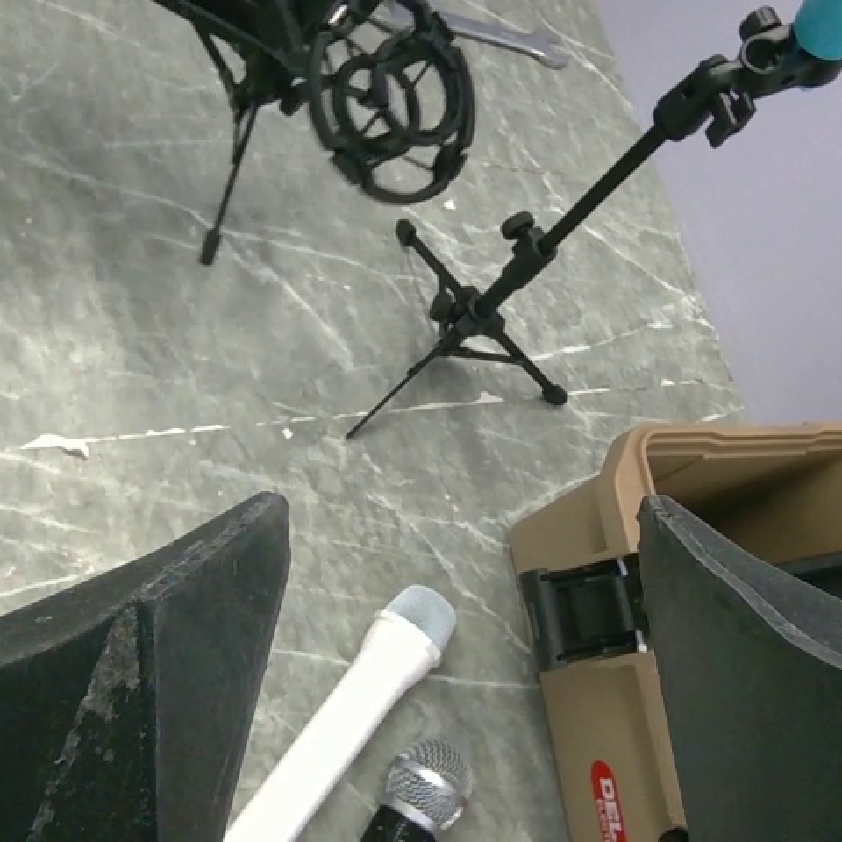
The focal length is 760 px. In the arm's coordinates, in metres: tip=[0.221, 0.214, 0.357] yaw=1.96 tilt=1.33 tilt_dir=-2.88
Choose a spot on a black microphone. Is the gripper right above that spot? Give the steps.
Black microphone: pixel (427, 793)
Going straight down, the gripper lands at: (190, 672)
Gap right in the picture ≈ 0.129 m
Gap up in the picture ≈ -0.062 m
Picture right, in the arm's axes = (cos(yaw), sin(yaw)) = (cos(1.96), sin(1.96)) = (-0.379, 0.925)
Picture up, in the arm's axes = (-sin(yaw), cos(yaw)) = (-0.925, -0.379)
Move = gap right * picture right + gap up * picture up = 0.129 * (-0.379, 0.925) + (-0.062) * (-0.925, -0.379) = (0.008, 0.143) m
Goal = tip + move = (0.221, 0.214) + (0.008, 0.143) = (0.229, 0.357) m
Distance to move = sqrt(0.008^2 + 0.143^2) = 0.143 m
Lined up (within 0.02 m)? 0.143 >= 0.02, so no
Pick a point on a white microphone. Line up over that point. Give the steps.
White microphone: pixel (411, 630)
Going straight down, the gripper lands at: (190, 672)
Gap right in the picture ≈ 0.115 m
Gap up in the picture ≈ 0.027 m
Picture right, in the arm's axes = (cos(yaw), sin(yaw)) = (cos(1.96), sin(1.96)) = (-0.379, 0.925)
Picture up, in the arm's axes = (-sin(yaw), cos(yaw)) = (-0.925, -0.379)
Move = gap right * picture right + gap up * picture up = 0.115 * (-0.379, 0.925) + 0.027 * (-0.925, -0.379) = (-0.069, 0.096) m
Goal = tip + move = (0.221, 0.214) + (-0.069, 0.096) = (0.152, 0.310) m
Distance to move = sqrt((-0.069)^2 + 0.096^2) = 0.118 m
Lined up already (within 0.02 m)? 0.118 >= 0.02, so no
